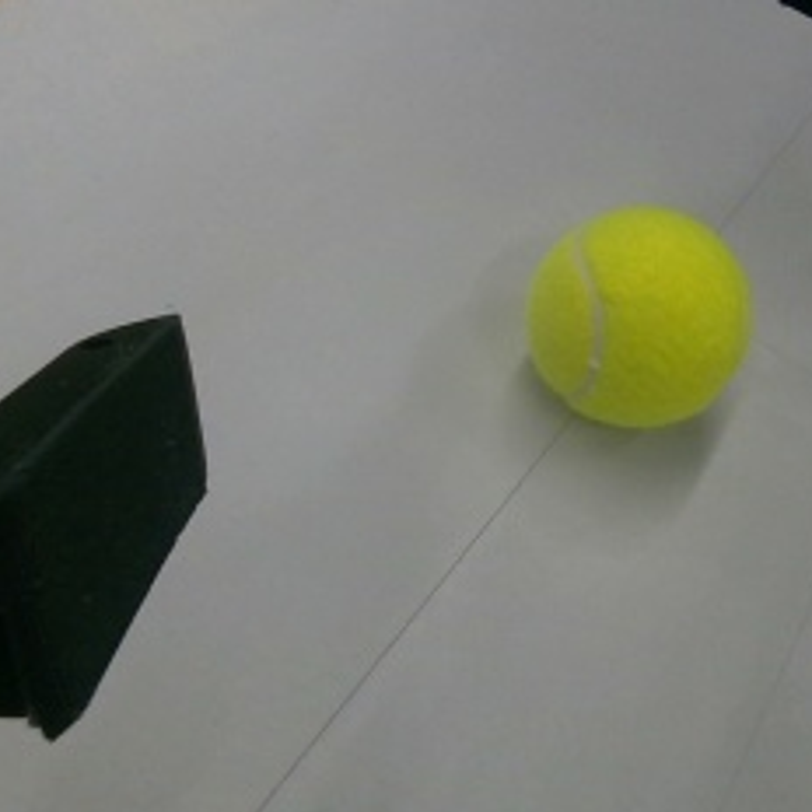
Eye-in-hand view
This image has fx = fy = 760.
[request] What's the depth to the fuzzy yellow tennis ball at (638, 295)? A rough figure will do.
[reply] About 20 cm.
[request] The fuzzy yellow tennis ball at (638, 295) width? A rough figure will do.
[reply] About 6 cm.
